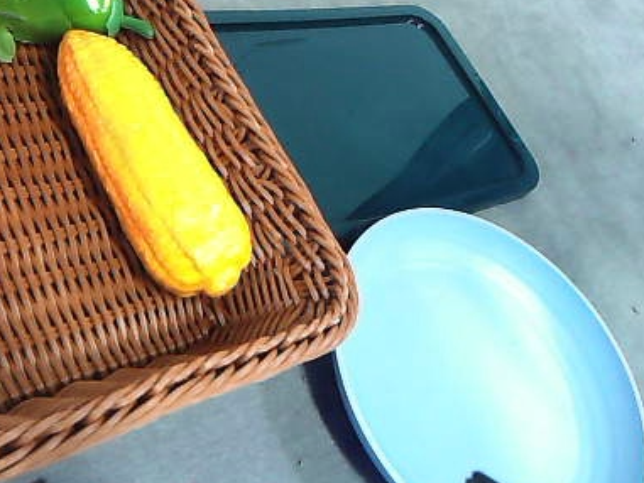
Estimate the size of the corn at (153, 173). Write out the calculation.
True span: about 13.5 cm
Edge pixels: (67, 34), (225, 290)
Span in the image = sqrt((225 - 67)^2 + (290 - 34)^2) = 301 px
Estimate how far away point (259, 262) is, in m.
0.341
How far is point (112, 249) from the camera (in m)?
0.339
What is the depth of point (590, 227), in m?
0.544
